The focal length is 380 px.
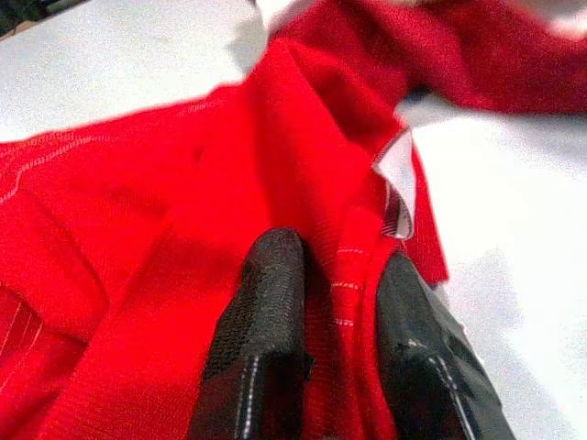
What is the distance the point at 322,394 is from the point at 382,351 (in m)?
0.02

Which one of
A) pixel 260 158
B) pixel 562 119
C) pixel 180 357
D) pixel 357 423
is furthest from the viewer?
pixel 562 119

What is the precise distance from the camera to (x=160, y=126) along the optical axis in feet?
0.47

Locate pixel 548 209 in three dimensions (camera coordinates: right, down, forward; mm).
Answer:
(90, -4, 134)

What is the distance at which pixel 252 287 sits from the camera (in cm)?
6.9

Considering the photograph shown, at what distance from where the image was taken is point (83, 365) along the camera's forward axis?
0.279 ft

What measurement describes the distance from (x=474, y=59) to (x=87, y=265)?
0.607 feet

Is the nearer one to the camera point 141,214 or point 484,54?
point 141,214

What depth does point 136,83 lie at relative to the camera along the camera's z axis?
0.973ft

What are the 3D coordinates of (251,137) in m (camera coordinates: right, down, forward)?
(-0.016, -0.028, 0.126)

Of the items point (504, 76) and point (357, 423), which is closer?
point (357, 423)

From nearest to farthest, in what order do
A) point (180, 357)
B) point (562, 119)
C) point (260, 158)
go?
point (180, 357), point (260, 158), point (562, 119)

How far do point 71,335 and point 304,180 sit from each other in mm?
78

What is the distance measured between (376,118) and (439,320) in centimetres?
9.8

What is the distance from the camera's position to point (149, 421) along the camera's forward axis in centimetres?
7.7

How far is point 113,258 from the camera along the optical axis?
113 millimetres

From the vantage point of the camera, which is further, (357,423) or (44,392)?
(44,392)

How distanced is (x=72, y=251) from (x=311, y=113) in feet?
0.28

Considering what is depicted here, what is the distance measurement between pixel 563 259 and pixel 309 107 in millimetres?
94

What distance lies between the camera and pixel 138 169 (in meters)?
0.13

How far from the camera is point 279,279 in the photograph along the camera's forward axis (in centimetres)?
7.0

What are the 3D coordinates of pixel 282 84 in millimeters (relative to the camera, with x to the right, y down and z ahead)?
(-5, -43, 118)

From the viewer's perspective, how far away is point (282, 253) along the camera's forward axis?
77 millimetres
